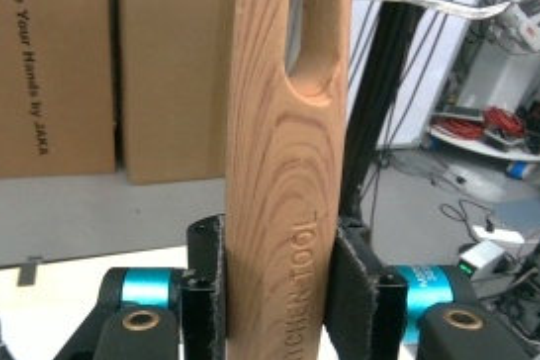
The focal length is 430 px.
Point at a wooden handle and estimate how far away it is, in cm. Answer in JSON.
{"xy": [285, 123], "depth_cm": 7.8}
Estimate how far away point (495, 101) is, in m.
2.687
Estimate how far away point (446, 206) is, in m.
2.171
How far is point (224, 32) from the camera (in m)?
1.660
